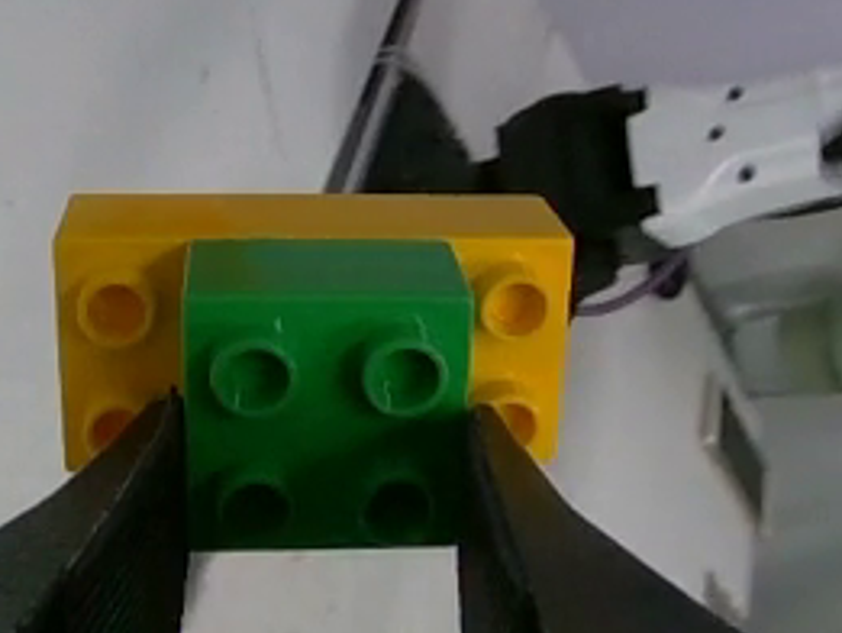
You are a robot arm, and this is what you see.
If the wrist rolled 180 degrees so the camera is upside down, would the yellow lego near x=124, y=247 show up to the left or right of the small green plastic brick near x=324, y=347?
Right.
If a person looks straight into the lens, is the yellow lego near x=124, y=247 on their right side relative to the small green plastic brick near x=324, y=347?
Yes.
